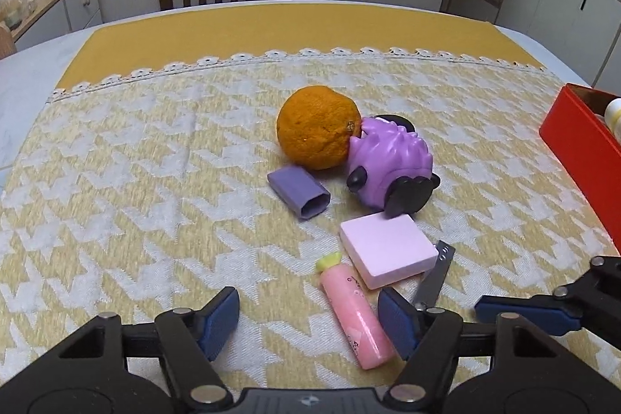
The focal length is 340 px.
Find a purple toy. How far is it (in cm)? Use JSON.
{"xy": [391, 175], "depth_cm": 17.9}
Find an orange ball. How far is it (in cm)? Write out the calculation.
Position in the image: (318, 122)
Opposite edges: (299, 165), (335, 91)
Size in the image = √((335 − 299)² + (165 − 91)²) = 82 px
Actual size ≈ 5.0 cm
Depth = focal length × actual size ÷ size in the image = 340 × 5.0 ÷ 82 = 20.7 cm
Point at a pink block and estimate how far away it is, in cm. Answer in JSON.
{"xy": [388, 251], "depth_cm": 17.4}
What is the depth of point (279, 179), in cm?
20.2
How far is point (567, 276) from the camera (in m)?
0.187
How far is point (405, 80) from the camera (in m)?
0.313
